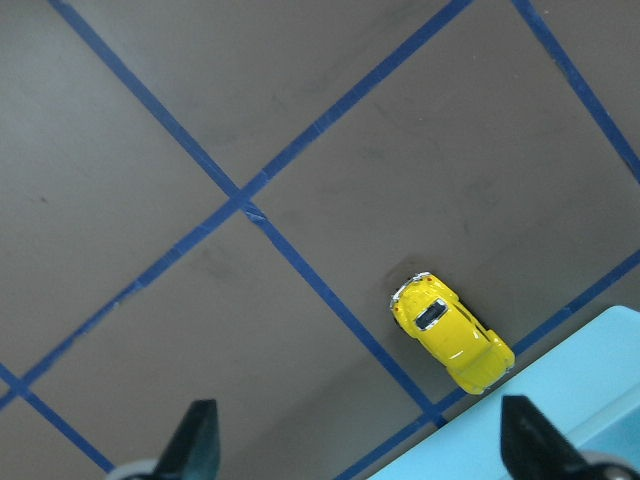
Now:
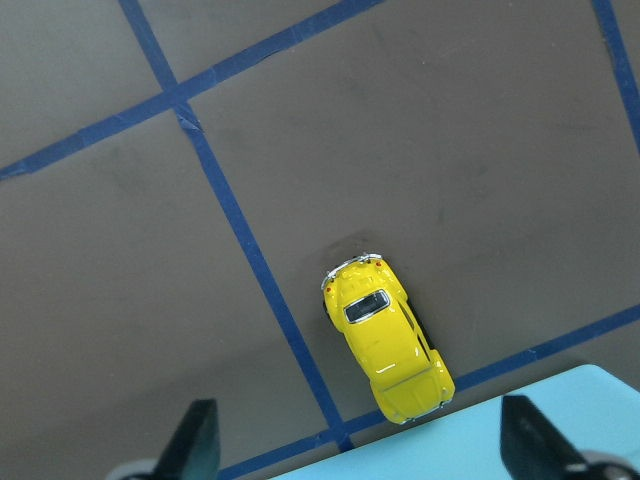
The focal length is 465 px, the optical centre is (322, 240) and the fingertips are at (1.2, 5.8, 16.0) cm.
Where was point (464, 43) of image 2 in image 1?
[447, 95]
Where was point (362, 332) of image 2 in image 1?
[433, 334]
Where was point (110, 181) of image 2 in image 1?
[207, 275]
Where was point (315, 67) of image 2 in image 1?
[339, 147]
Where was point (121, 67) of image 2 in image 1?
[194, 190]
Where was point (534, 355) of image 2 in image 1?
[569, 311]
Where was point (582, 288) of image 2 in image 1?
[592, 249]
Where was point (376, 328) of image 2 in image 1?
[443, 329]
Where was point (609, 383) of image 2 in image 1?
[635, 318]
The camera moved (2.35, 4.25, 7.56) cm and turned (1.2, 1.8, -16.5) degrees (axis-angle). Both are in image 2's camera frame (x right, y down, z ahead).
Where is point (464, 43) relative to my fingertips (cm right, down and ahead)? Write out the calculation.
Same point in image 1: (447, 95)
Lens distortion: small
Corrected for the turn = (447, 95) rotated by (-1.2, -1.8, 16.5) degrees = (465, 145)
Disparity in y = 145 - 43 = 102 px
Pixels from centre = 145 - 240 = -95 px
Depth = (focal length * move down - pixels from centre * move ahead) / disparity = (465 * 4.25 - (-95) * 7.56) / 102 = (1976.25 - (-718.2)) / 102 = 2694.45 / 102 = 26.4 cm
Right of the camera = (x - centre x) * depth / focal length = (464 - 322) * 26.4 / 465 = 8.1 cm
Down from the camera = (y - centre y) * depth / focal length = (43 - 240) * 26.4 / 465 = -11.2 cm
Offset = (right, down, depth) - fingertips = (8.1, -11.2, 26.4) - (1.2, 5.8, 16.0) = (6.9, -17.0, 10.4) cm
Between the fingers? no
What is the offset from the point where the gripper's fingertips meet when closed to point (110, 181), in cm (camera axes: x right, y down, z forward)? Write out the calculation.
Same point in image 1: (207, 275)
Lens distortion: small
Corrected for the turn = (207, 275) rotated by (-1.2, -1.8, 16.5) degrees = (185, 248)
Disparity in x = 185 - 110 = 75 px
Pixels from centre = 185 - 322 = -137 px
Depth = (focal length * move right - pixels from centre * move ahead) / disparity = (465 * 2.35 - (-137) * 7.56) / 75 = (1092.75 - (-1035.72)) / 75 = 2128.47 / 75 = 28.4 cm
Right of the camera = (x - centre x) * depth / focal length = (110 - 322) * 28.4 / 465 = -12.9 cm
Down from the camera = (y - centre y) * depth / focal length = (181 - 240) * 28.4 / 465 = -3.6 cm
Offset = (right, down, depth) - fingertips = (-12.9, -3.6, 28.4) - (1.2, 5.8, 16.0) = (-14.1, -9.4, 12.4) cm
Between the fingers? no
